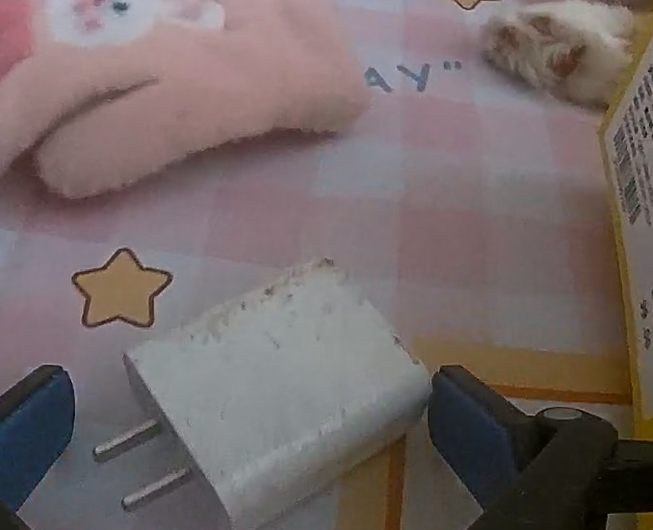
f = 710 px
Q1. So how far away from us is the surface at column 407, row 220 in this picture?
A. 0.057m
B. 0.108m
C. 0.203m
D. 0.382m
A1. C.

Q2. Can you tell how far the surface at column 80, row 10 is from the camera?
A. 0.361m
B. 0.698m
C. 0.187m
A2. C.

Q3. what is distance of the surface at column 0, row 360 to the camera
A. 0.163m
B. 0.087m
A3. A.

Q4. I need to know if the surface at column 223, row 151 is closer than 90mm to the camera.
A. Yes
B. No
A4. B.

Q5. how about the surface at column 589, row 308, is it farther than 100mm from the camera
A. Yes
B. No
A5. A.

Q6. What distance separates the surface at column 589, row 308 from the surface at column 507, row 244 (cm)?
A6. 3.0cm

